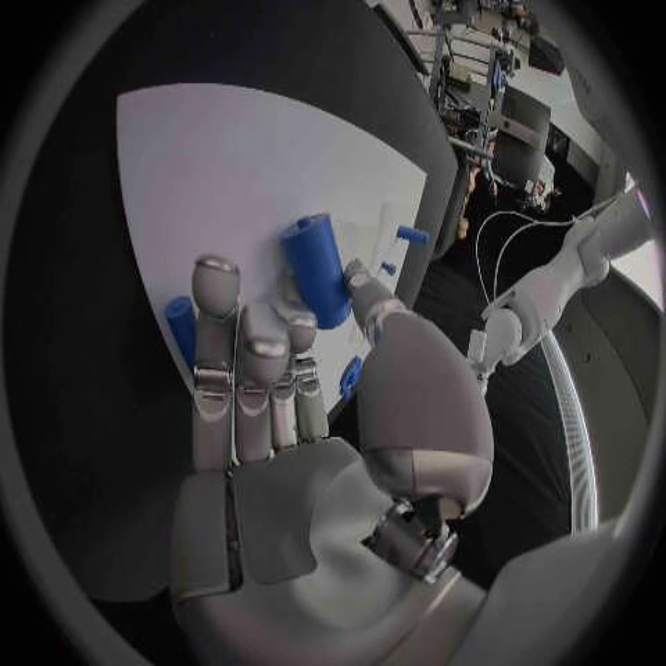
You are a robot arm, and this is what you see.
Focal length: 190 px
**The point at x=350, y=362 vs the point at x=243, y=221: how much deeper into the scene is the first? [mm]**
249mm

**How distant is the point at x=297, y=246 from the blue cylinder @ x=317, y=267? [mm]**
16mm

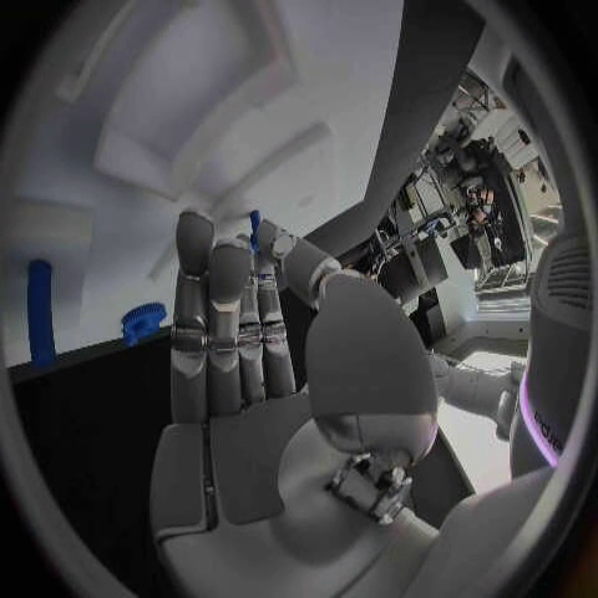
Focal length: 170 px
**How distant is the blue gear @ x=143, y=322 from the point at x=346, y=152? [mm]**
269mm

